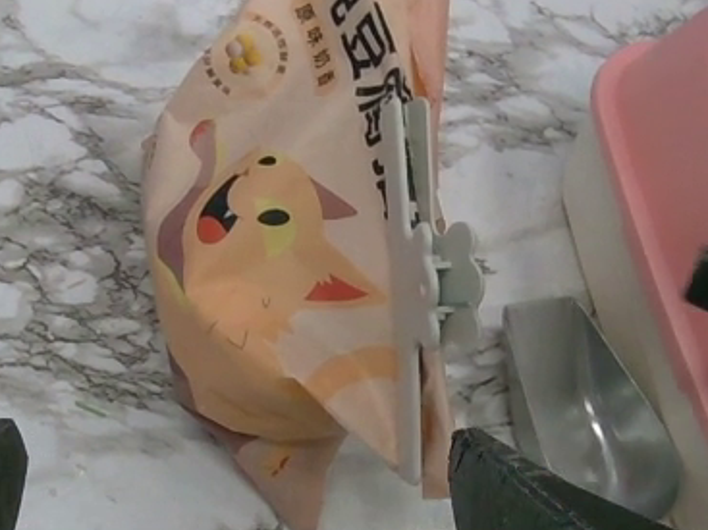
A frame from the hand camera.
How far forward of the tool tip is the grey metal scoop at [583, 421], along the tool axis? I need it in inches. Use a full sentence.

In the pointing direction, the distance still to close between the jaws and the grey metal scoop at [583, 421] is 6.9 in.

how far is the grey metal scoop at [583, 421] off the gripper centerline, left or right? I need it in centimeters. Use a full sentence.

To line the gripper up with the grey metal scoop at [583, 421], it needs to move 19.5 cm right.

